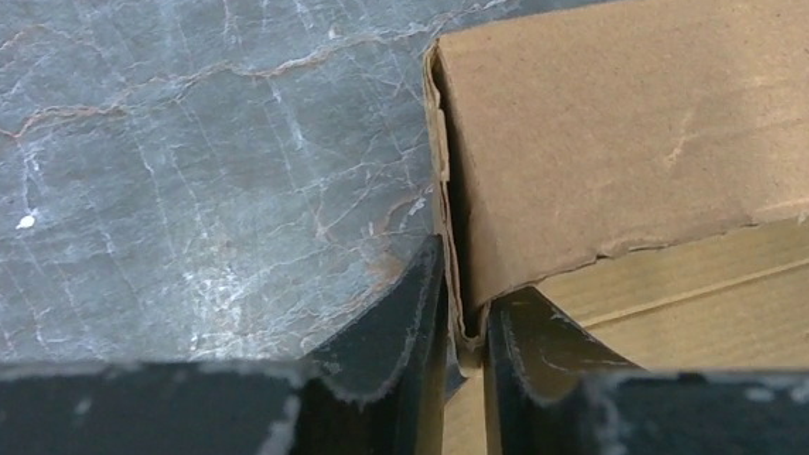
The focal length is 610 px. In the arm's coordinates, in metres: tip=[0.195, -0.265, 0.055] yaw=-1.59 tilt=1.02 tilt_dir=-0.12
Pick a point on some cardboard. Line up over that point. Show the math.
Cardboard: at (664, 127)
Where the gripper would land: (463, 251)
Error right in the picture ≈ 0.026 m
Error up in the picture ≈ 0.020 m
Picture right, in the arm's axes = (cos(yaw), sin(yaw)) = (cos(-1.59), sin(-1.59)) = (-0.019, -1.000)
Picture up, in the arm's axes = (-sin(yaw), cos(yaw)) = (1.000, -0.019)
Move = error right × picture right + error up × picture up = 0.026 × (-0.019, -1.000) + 0.020 × (1.000, -0.019) = (0.020, -0.026) m
Target = tip + move = (0.195, -0.265) + (0.020, -0.026) = (0.215, -0.291) m
Length of the move = √(0.020² + (-0.026)²) = 0.033 m
Lined up before the move (within 0.02 m)? 0.033 ≥ 0.02, so no
